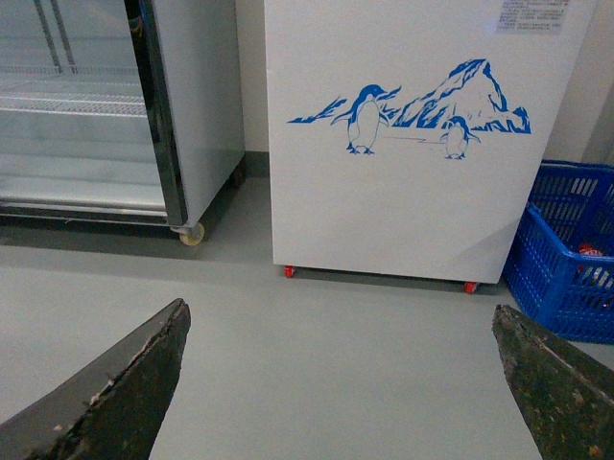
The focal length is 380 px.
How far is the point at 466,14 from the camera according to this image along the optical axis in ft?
1.978

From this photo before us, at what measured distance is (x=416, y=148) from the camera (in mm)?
716

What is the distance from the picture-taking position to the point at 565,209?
0.962m

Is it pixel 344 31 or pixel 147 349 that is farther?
pixel 344 31

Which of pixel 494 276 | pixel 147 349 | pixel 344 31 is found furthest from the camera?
pixel 494 276

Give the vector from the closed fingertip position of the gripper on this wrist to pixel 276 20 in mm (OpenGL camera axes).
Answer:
(-60, 385, -540)

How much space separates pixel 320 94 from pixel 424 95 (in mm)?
182

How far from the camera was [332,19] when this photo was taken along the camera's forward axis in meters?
0.632

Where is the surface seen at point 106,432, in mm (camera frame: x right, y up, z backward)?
(-35, -34, -66)

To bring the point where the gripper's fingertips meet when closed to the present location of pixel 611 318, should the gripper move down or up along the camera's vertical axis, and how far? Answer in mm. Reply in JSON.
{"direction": "down", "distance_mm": 142}

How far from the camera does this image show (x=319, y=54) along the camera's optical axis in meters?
0.658

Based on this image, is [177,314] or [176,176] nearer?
[177,314]

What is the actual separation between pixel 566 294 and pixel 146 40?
918mm

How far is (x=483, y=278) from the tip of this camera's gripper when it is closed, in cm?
85.0

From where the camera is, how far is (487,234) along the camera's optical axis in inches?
31.35

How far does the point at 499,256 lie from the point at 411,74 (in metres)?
0.434

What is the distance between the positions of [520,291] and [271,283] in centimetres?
57.1

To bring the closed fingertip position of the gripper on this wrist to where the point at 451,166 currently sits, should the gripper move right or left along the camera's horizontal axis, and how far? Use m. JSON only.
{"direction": "right", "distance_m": 0.266}

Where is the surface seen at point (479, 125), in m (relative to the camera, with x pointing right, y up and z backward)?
(0.308, 0.198, -0.679)

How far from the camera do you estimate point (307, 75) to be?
67.6cm

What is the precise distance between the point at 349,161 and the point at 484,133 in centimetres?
24.7

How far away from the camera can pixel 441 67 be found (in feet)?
2.103

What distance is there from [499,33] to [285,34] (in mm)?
349

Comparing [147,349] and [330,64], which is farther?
[330,64]

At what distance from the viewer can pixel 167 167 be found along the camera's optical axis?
798 mm

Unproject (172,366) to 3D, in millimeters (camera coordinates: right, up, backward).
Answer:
(-32, -31, -90)

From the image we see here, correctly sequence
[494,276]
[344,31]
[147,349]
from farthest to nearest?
1. [494,276]
2. [344,31]
3. [147,349]
